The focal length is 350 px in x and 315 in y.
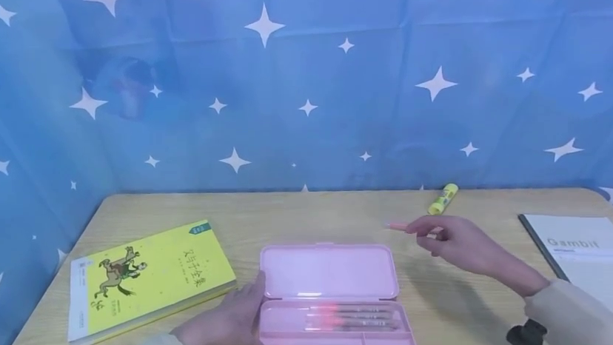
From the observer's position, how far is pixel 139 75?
0.560m

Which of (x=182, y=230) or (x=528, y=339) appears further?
(x=182, y=230)

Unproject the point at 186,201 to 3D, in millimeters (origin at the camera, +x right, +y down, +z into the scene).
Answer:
(-254, 68, 716)

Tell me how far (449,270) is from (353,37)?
43.1cm

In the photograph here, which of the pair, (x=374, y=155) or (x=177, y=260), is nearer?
(x=177, y=260)

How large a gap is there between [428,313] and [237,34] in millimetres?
534

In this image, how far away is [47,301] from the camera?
19.31 inches

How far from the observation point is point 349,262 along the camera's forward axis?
55.5cm

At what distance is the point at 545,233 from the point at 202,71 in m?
0.654

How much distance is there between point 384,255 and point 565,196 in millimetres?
428

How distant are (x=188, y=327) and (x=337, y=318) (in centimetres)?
21.0

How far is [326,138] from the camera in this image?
0.658m

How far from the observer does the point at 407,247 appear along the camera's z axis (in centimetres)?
61.6

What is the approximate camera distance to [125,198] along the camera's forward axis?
718mm

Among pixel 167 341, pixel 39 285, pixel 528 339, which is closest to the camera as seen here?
pixel 167 341

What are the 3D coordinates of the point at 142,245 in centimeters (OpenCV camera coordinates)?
(-28.6, 14.3, 58.2)

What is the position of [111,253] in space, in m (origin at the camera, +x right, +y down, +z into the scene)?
(-0.338, 0.156, 0.568)

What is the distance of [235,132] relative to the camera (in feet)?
2.105

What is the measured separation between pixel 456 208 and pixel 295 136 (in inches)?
13.27

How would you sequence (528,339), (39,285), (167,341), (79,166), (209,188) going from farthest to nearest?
(209,188) → (79,166) → (39,285) → (528,339) → (167,341)

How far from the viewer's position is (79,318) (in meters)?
0.457

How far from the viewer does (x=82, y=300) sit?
18.98 inches

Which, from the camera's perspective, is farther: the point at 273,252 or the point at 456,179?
the point at 456,179
